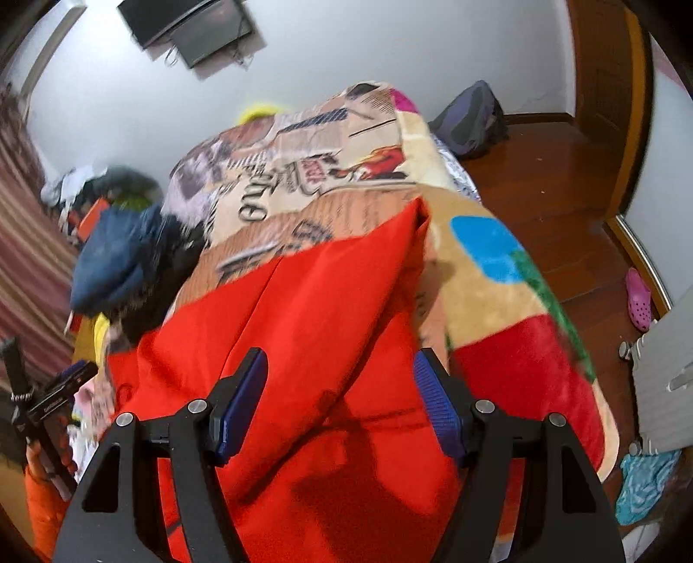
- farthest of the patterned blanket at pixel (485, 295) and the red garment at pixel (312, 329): the patterned blanket
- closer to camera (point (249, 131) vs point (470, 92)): point (249, 131)
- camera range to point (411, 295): 207 millimetres
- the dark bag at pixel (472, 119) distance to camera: 997 millimetres
